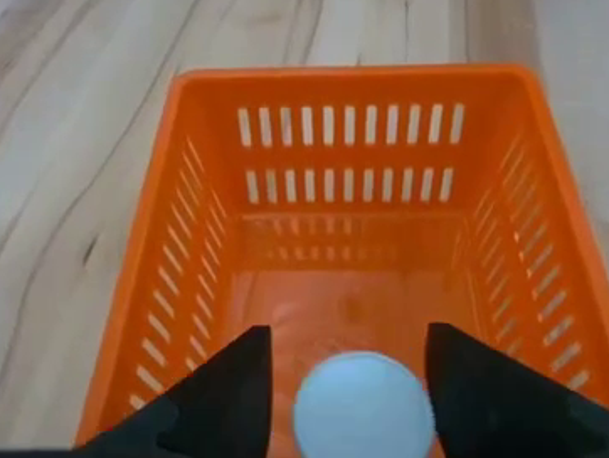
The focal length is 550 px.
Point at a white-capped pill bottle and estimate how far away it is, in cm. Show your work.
Position in the image: (355, 426)
Edges: (299, 457), (432, 412)
Size in the image = √((432 - 299)² + (457 - 412)²) = 140 px
Actual size ≈ 2.1 cm
Distance = focal length × actual size / size in the image = 550 × 2.1 / 140 = 8.2 cm
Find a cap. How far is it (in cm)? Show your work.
Position in the image: (318, 410)
Edges: (293, 422), (431, 422)
Size in the image = 431 - 293 = 138 px
Actual size ≈ 2.1 cm
Distance = focal length × actual size / size in the image = 550 × 2.1 / 138 = 8.4 cm
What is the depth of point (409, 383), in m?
0.087
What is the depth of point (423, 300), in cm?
18.0
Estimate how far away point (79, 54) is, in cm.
27.3
